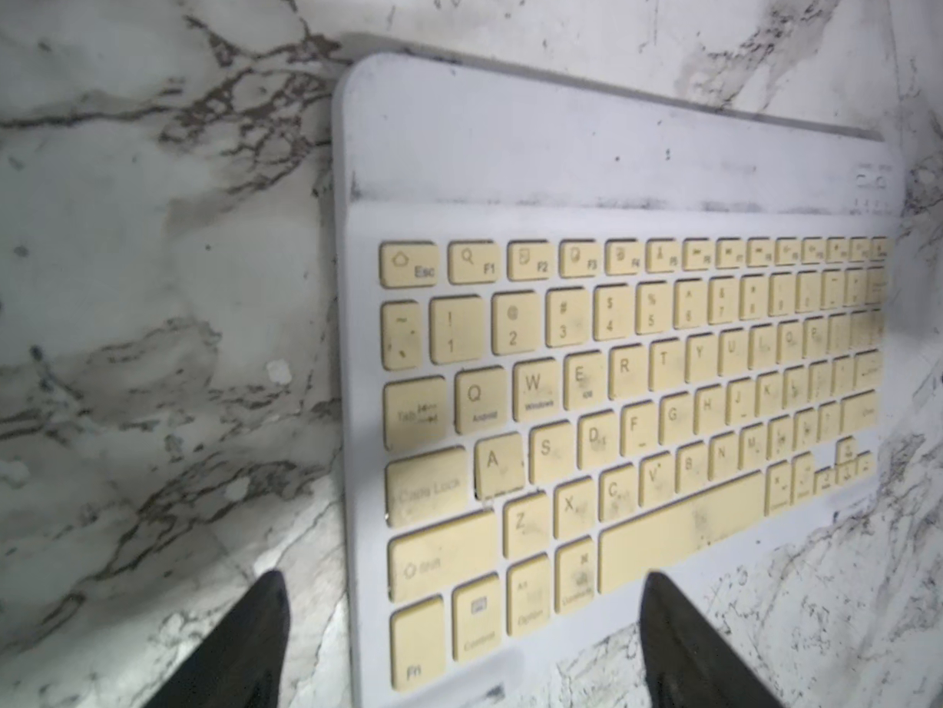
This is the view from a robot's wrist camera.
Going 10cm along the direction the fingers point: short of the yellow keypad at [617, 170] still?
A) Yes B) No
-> B)
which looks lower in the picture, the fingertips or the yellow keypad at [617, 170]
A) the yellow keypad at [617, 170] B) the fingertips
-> B)
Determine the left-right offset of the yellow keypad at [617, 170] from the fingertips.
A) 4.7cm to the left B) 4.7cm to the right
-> B)
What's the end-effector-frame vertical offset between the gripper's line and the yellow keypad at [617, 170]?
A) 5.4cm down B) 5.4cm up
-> B)
